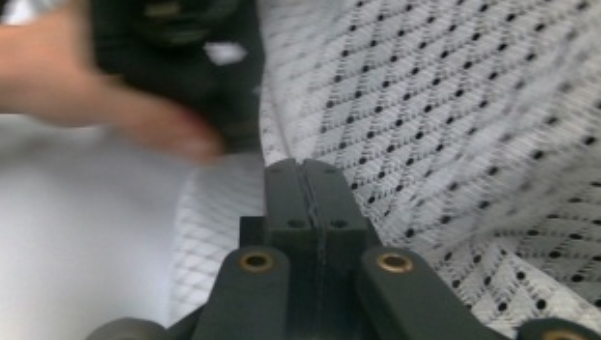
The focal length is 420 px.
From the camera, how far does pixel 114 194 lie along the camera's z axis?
0.701 feet

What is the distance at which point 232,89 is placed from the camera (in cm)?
15.6

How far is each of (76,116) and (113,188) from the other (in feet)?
0.174

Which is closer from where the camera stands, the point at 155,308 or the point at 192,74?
the point at 192,74

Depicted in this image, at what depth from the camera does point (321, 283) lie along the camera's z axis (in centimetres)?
8.1

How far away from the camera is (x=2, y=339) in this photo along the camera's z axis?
0.586ft

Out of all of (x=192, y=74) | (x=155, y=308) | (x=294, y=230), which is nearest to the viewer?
(x=294, y=230)

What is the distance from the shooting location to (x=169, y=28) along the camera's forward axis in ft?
0.463

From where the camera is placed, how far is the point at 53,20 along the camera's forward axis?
6.89 inches

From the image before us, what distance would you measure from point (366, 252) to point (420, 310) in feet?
0.051

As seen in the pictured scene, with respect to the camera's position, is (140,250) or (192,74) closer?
(192,74)

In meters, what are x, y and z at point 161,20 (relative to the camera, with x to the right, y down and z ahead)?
(-0.048, -0.051, 0.139)

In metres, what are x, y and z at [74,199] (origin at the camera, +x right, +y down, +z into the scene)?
(-0.122, 0.016, 0.217)

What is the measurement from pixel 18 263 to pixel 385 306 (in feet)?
0.686

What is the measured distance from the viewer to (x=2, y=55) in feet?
0.586

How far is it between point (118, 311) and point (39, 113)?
0.099 meters

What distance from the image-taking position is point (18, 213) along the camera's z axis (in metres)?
0.218
